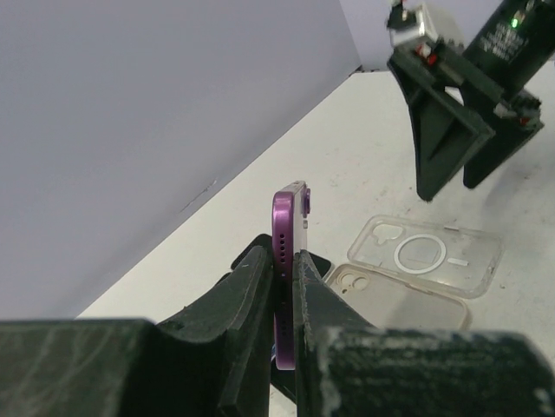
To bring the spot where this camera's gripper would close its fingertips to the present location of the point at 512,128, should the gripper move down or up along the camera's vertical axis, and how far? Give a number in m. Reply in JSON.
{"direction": "up", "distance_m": 0.091}

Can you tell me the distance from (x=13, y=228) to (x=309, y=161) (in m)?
0.472

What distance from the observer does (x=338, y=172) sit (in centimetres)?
58.5

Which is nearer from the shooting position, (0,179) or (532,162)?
(532,162)

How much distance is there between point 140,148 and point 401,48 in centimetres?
49.4

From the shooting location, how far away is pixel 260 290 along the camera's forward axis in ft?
0.331

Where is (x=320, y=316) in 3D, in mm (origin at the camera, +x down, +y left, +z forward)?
(23, -9, 81)

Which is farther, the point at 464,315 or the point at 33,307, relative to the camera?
the point at 33,307

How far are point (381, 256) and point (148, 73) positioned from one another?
0.482 m

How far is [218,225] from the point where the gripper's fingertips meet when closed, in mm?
493

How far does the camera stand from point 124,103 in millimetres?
624

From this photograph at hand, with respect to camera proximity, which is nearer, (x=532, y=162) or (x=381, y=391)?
(x=381, y=391)

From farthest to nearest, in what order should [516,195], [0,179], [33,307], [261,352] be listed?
1. [33,307]
2. [0,179]
3. [516,195]
4. [261,352]

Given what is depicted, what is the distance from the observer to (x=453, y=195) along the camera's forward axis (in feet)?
1.421

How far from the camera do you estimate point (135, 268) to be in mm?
656

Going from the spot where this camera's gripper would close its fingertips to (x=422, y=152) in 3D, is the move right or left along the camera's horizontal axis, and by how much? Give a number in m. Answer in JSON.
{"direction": "right", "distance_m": 0.120}

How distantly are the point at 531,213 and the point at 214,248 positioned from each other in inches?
16.60

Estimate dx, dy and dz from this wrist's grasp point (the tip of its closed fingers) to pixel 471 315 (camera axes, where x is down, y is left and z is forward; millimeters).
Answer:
(75, -168, 169)

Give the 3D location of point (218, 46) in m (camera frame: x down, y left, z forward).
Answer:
(-0.295, 0.106, 0.691)

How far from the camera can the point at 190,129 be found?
0.701 meters

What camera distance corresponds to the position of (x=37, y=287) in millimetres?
618

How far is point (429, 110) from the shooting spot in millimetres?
294

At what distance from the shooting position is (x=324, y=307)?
8.6 cm

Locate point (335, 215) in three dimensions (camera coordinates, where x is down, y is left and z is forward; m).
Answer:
(0.009, -0.080, 0.512)

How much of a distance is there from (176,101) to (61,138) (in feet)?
0.635

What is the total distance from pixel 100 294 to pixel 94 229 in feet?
0.397

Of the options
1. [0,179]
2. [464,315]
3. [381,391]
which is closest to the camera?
[381,391]
